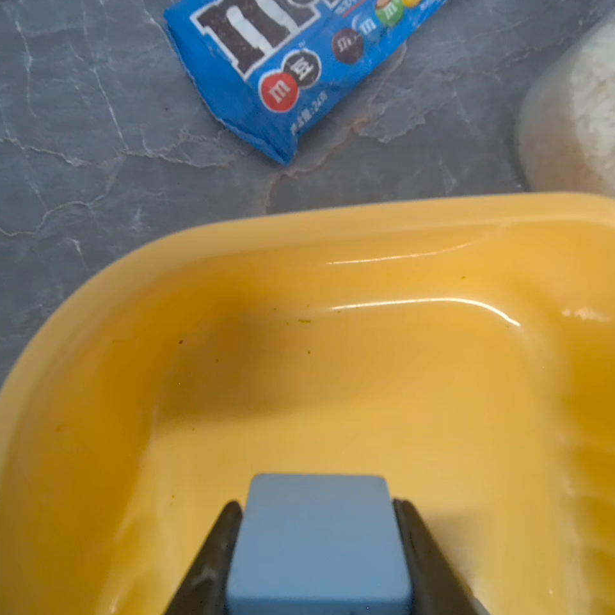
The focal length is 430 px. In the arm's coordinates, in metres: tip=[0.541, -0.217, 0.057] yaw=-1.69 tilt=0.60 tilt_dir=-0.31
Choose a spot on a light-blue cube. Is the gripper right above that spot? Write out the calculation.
Light-blue cube: pixel (317, 552)
Where the gripper would land: (317, 510)
Gap right in the image ≈ -0.003 m
Gap up in the image ≈ 0.002 m
Image right, in the arm's axes = (cos(yaw), sin(yaw)) = (cos(-1.69), sin(-1.69)) = (-0.119, -0.993)
Image up, in the arm's axes = (-sin(yaw), cos(yaw)) = (0.993, -0.119)
Move = gap right × image right + gap up × image up = -0.003 × (-0.119, -0.993) + 0.002 × (0.993, -0.119) = (0.002, 0.003) m
Goal = tip + move = (0.541, -0.217) + (0.002, 0.003) = (0.543, -0.214) m
Distance to move = √(0.002² + 0.003²) = 0.004 m
Lined up (within 0.02 m)? 0.004 < 0.02, so yes
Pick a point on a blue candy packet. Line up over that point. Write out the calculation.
Blue candy packet: pixel (344, 13)
Where the gripper would land: (317, 510)
Gap right in the image ≈ 0.014 m
Gap up in the image ≈ 0.137 m
Image right, in the arm's axes = (cos(yaw), sin(yaw)) = (cos(-1.69), sin(-1.69)) = (-0.119, -0.993)
Image up, in the arm's axes = (-sin(yaw), cos(yaw)) = (0.993, -0.119)
Move = gap right × image right + gap up × image up = 0.014 × (-0.119, -0.993) + 0.137 × (0.993, -0.119) = (0.134, -0.030) m
Goal = tip + move = (0.541, -0.217) + (0.134, -0.030) = (0.675, -0.247) m
Distance to move = √(0.134² + (-0.030)²) = 0.137 m
Lined up already (within 0.02 m)? 0.137 ≥ 0.02, so no
